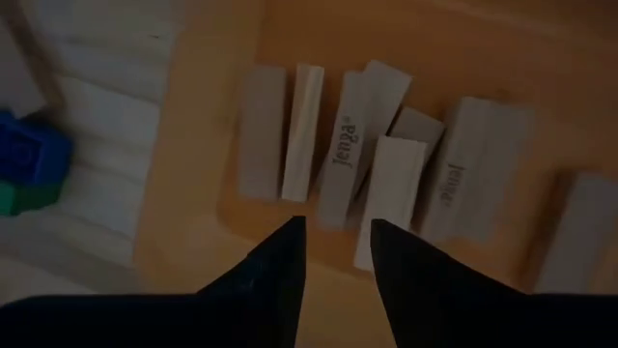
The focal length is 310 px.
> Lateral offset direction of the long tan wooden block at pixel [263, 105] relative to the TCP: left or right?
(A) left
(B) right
A
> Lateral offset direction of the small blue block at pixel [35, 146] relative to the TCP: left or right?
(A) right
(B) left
B
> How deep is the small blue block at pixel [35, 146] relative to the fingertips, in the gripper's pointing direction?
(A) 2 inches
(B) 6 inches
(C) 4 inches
C
